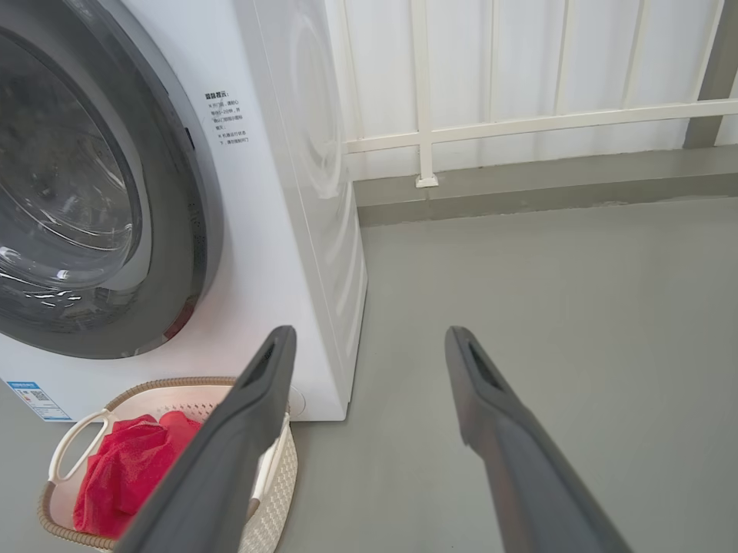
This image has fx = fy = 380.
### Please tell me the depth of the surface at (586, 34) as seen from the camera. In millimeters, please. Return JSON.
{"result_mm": 1176}

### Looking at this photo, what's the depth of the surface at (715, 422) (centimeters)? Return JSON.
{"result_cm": 54.8}

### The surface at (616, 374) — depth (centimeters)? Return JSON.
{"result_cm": 65.1}

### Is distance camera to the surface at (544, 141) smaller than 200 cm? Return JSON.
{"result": true}

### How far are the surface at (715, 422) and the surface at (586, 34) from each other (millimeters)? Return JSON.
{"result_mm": 1136}

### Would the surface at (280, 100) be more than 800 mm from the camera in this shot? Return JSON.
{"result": false}

